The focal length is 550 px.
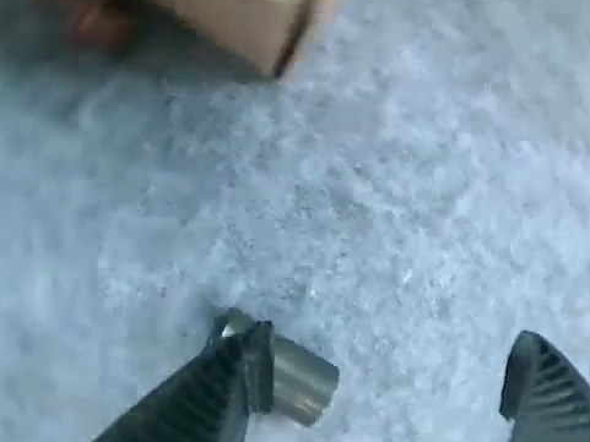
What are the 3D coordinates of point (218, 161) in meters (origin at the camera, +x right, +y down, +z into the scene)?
(-0.020, -0.016, 0.149)

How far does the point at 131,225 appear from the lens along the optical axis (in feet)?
0.48

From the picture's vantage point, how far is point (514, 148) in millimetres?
158

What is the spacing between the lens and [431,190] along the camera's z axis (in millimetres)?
156

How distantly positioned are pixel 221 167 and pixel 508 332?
0.318 feet

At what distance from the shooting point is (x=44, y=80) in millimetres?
143

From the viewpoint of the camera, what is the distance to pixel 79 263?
5.74 inches

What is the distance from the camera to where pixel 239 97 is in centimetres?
14.8

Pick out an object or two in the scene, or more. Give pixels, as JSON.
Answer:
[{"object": "grey sleeve", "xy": [291, 377]}]

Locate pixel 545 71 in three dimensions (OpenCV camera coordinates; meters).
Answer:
(0.073, -0.044, 0.157)

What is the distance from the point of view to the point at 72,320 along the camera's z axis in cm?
14.6

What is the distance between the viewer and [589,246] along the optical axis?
6.43 inches

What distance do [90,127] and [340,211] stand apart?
68mm

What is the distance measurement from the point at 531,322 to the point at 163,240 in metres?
0.11

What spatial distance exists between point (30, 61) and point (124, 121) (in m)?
0.03
